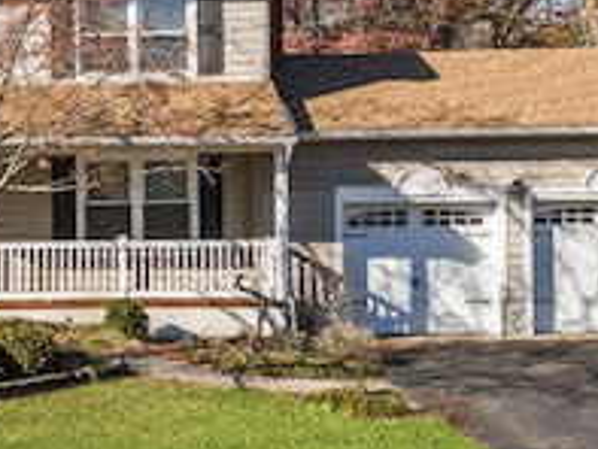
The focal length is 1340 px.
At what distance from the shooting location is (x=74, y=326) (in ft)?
58.7

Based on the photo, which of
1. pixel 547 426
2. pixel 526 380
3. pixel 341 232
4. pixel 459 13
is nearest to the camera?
pixel 547 426

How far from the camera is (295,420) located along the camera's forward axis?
13.0m

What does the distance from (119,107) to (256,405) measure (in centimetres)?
548

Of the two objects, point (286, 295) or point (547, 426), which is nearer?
point (547, 426)

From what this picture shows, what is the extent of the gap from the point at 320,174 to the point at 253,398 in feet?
19.8

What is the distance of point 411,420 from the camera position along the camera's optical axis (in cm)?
1329

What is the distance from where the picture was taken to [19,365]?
14387mm

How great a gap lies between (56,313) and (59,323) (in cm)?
13

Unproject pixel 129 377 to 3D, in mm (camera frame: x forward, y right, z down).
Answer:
(15157, -1912, 1731)

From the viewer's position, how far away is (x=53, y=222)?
19462mm

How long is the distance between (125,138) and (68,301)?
7.91 ft

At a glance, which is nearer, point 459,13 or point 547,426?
point 547,426

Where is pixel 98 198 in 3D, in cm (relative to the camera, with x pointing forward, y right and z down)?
(1961, -293, -37)

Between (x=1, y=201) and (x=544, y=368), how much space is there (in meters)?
7.75

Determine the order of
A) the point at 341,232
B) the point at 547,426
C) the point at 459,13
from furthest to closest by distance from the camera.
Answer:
the point at 459,13
the point at 341,232
the point at 547,426

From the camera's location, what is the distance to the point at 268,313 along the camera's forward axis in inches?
732

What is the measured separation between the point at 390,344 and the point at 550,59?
592 cm

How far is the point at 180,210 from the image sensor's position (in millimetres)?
19951

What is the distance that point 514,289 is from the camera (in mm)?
20106

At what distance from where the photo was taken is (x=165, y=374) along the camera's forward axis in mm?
15293

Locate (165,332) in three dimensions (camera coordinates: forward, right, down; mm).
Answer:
(18257, -1808, 1461)

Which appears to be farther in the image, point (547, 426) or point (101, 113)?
point (101, 113)
